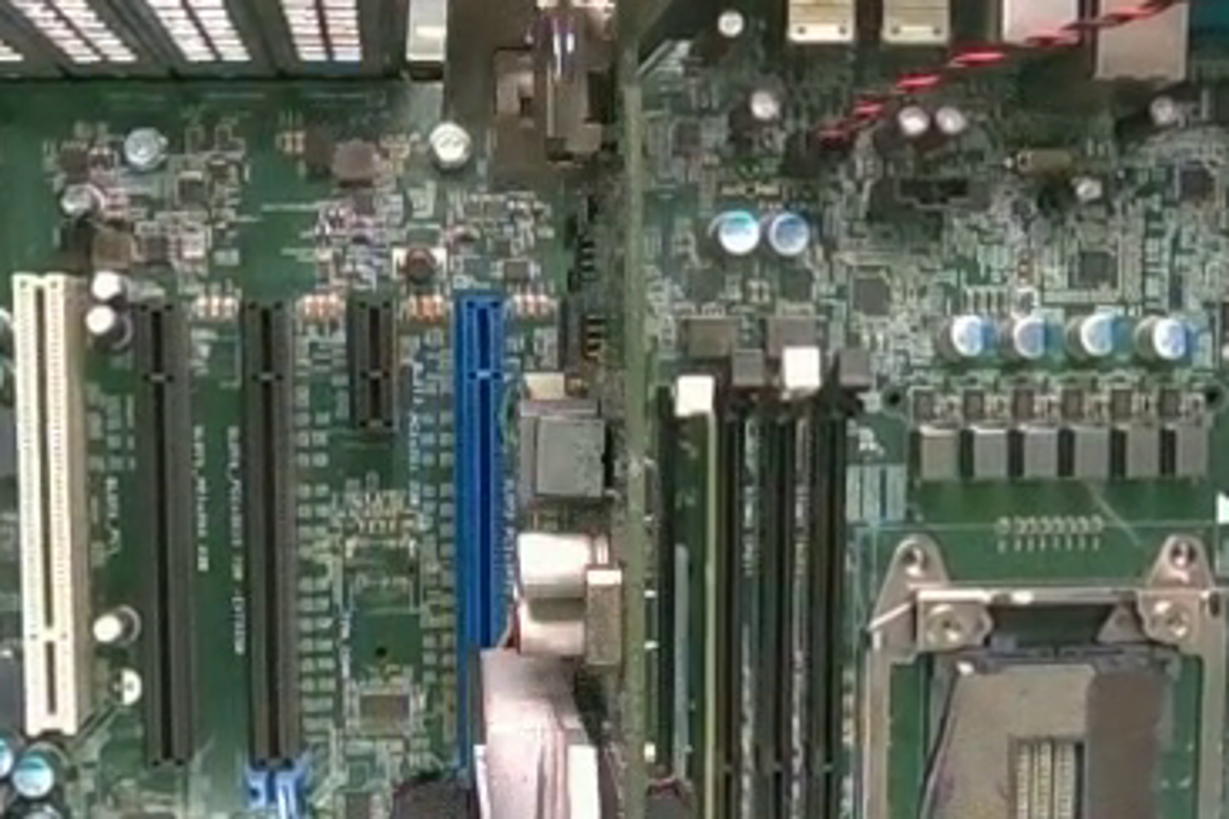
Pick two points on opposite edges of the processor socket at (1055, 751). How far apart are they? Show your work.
Actual size ≈ 7.7 cm
Edge pixels: (860, 754), (1226, 749)
Apparent size = √((1226 - 860)² + (754 - 749)²) = 366 px
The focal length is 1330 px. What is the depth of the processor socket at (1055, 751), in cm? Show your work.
Depth = focal length · actual size / apparent size = 1330 · 7.7 / 366 = 28.0 cm
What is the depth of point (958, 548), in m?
0.267
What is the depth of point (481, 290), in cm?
25.8
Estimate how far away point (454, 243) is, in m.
0.258
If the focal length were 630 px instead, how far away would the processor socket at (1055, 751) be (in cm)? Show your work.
Depth = focal length · actual size / apparent size = 630 · 7.7 / 366 = 13.3 cm
